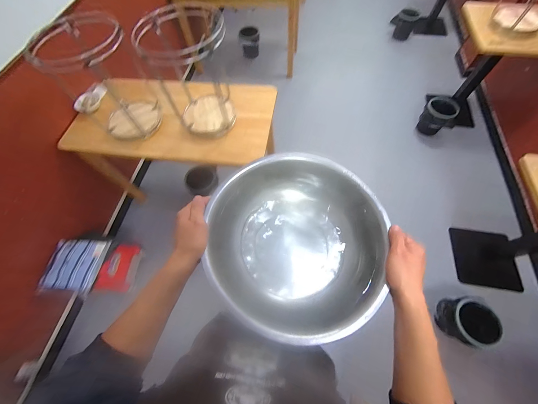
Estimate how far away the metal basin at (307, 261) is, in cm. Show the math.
Edge pixels: (296, 152), (296, 345)
Actual size: about 42.1 cm
Size in pixels = 345 - 152 = 193 px
Focal length: about 230 px
Depth = focal length * actual size / size in pixels = 230 * 42.1 / 193 = 50.2 cm
